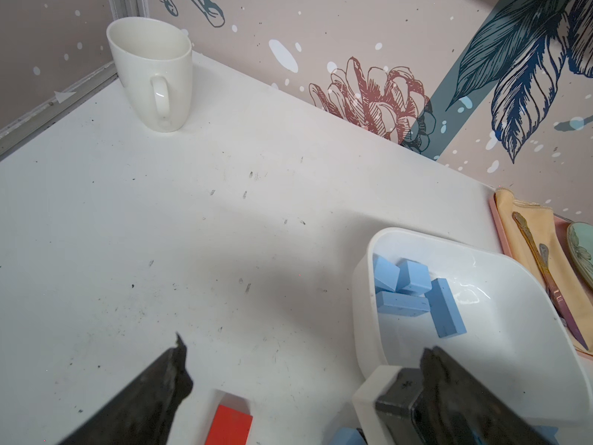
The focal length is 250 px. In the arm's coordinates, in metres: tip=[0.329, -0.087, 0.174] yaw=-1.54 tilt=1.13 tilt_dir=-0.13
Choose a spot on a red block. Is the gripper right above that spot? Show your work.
Red block: pixel (230, 428)
Spot straight below the gripper: (242, 389)
Gap right in the picture ≈ -0.008 m
Gap up in the picture ≈ -0.025 m
Picture right, in the arm's axes = (cos(yaw), sin(yaw)) = (cos(-1.54), sin(-1.54)) = (0.031, -1.000)
Picture up, in the arm's axes = (-sin(yaw), cos(yaw)) = (1.000, 0.031)
Move = gap right × picture right + gap up × picture up = -0.008 × (0.031, -1.000) + (-0.025) × (1.000, 0.031) = (-0.025, 0.007) m
Goal = tip + move = (0.329, -0.087) + (-0.025, 0.007) = (0.304, -0.080) m
Distance to move = √((-0.025)² + 0.007²) = 0.026 m
Lined up (within 0.02 m)? 0.026 ≥ 0.02, so no
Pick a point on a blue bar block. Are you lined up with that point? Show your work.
Blue bar block: pixel (444, 309)
Spot straight below the gripper: (242, 389)
Gap right in the picture ≈ 0.225 m
Gap up in the picture ≈ 0.078 m
Picture right, in the arm's axes = (cos(yaw), sin(yaw)) = (cos(-1.54), sin(-1.54)) = (0.031, -1.000)
Picture up, in the arm's axes = (-sin(yaw), cos(yaw)) = (1.000, 0.031)
Move = gap right × picture right + gap up × picture up = 0.225 × (0.031, -1.000) + 0.078 × (1.000, 0.031) = (0.085, -0.223) m
Goal = tip + move = (0.329, -0.087) + (0.085, -0.223) = (0.414, -0.310) m
Distance to move = √(0.085² + (-0.223)²) = 0.239 m
Lined up (within 0.02 m)? 0.239 ≥ 0.02, so no
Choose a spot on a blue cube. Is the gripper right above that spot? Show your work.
Blue cube: pixel (386, 271)
Spot straight below the gripper: (242, 389)
Gap right in the picture ≈ 0.147 m
Gap up in the picture ≈ 0.109 m
Picture right, in the arm's axes = (cos(yaw), sin(yaw)) = (cos(-1.54), sin(-1.54)) = (0.031, -1.000)
Picture up, in the arm's axes = (-sin(yaw), cos(yaw)) = (1.000, 0.031)
Move = gap right × picture right + gap up × picture up = 0.147 × (0.031, -1.000) + 0.109 × (1.000, 0.031) = (0.114, -0.144) m
Goal = tip + move = (0.329, -0.087) + (0.114, -0.144) = (0.443, -0.231) m
Distance to move = √(0.114² + (-0.144)²) = 0.184 m
Lined up (within 0.02 m)? 0.184 ≥ 0.02, so no
